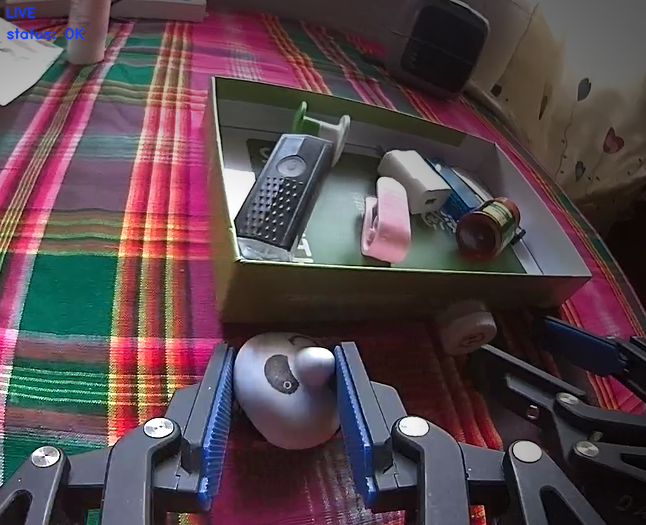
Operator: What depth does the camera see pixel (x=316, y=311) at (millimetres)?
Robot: Approximately 148 millimeters
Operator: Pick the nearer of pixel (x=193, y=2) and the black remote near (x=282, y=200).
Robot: The black remote near (x=282, y=200)
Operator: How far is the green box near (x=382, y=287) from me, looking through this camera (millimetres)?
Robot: Approximately 145 millimeters
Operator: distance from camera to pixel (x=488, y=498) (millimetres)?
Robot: Approximately 66 millimeters
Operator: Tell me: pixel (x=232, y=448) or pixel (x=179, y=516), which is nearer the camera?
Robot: Pixel (x=179, y=516)
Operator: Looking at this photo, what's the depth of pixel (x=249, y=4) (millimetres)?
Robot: Approximately 488 millimeters
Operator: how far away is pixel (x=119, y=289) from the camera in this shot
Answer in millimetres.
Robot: Approximately 132 millimeters
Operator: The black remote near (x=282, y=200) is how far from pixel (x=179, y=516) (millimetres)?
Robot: Approximately 122 millimeters
